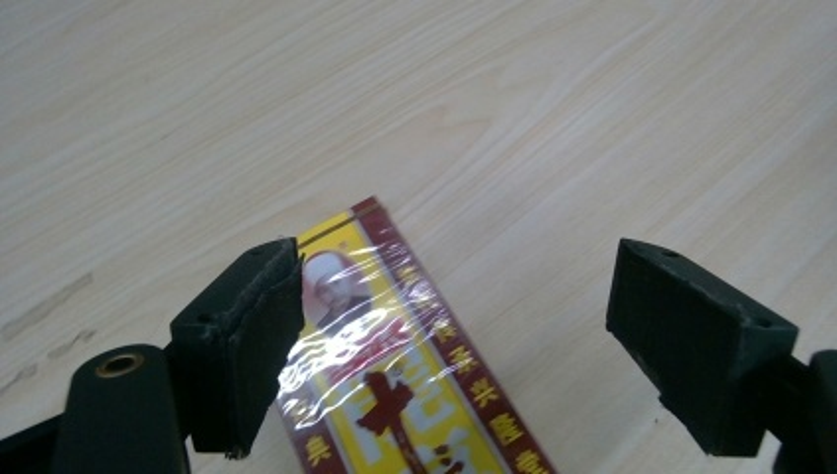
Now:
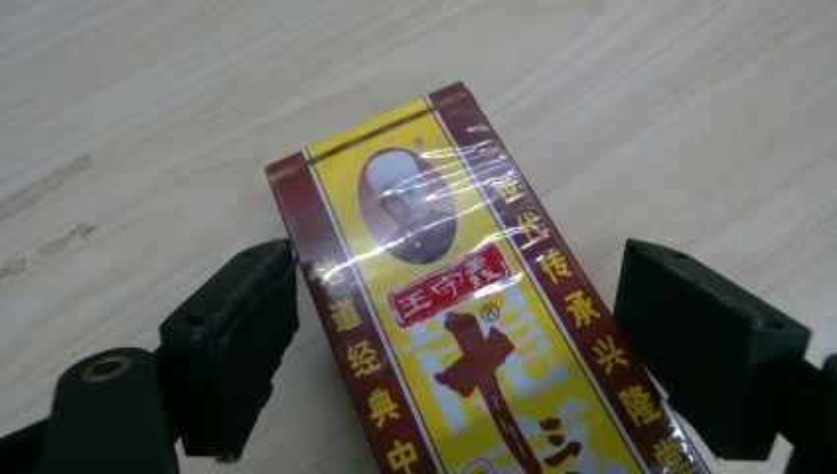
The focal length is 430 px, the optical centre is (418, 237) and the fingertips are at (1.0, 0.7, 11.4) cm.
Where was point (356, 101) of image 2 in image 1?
[304, 212]
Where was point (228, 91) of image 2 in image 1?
[203, 212]
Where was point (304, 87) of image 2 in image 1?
[264, 204]
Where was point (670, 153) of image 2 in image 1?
[546, 229]
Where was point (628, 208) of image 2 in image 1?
[515, 277]
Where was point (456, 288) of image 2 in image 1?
[371, 353]
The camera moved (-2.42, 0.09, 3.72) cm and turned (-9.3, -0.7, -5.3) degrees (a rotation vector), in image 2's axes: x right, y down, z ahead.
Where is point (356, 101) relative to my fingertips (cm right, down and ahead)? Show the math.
Match in image 1: (304, 212)
Lens distortion: small
Corrected for the turn = (304, 212) rotated by (9.3, 0.7, 5.3) degrees = (313, 130)
Disparity in x = 313 - 356 = -43 px
Pixels from centre = 313 - 418 = -105 px
Depth = (focal length · move right - pixels from centre · move ahead) / disparity = (430 · (-2.42) - (-105) · 3.72) / (-43) = (-1040.6 - (-390.6)) / (-43) = -650 / (-43) = 15.1 cm
Right of the camera = (x - centre x) · depth / focal length = (356 - 418) · 15.1 / 430 = -2.2 cm
Down from the camera = (y - centre y) · depth / focal length = (101 - 237) · 15.1 / 430 = -4.8 cm
Offset = (right, down, depth) - fingertips = (-2.2, -4.8, 15.1) - (1.0, 0.7, 11.4) = (-3.2, -5.5, 3.7) cm
Would closing now pinch that exact spot? no
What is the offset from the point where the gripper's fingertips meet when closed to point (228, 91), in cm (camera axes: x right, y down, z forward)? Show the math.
Match in image 1: (203, 212)
Lens distortion: small
Corrected for the turn = (203, 212) rotated by (9.3, 0.7, 5.3) degrees = (210, 121)
Disparity in y = 121 - 91 = 30 px
Pixels from centre = 121 - 237 = -116 px
Depth = (focal length · move down - pixels from centre · move ahead) / disparity = (430 · 0.09 - (-116) · 3.72) / 30 = (38.7 - (-431.52)) / 30 = 470.22 / 30 = 15.7 cm
Right of the camera = (x - centre x) · depth / focal length = (228 - 418) · 15.7 / 430 = -6.9 cm
Down from the camera = (y - centre y) · depth / focal length = (91 - 237) · 15.7 / 430 = -5.3 cm
Offset = (right, down, depth) - fingertips = (-6.9, -5.3, 15.7) - (1.0, 0.7, 11.4) = (-7.9, -6.0, 4.3) cm
Would closing now pinch that exact spot? no
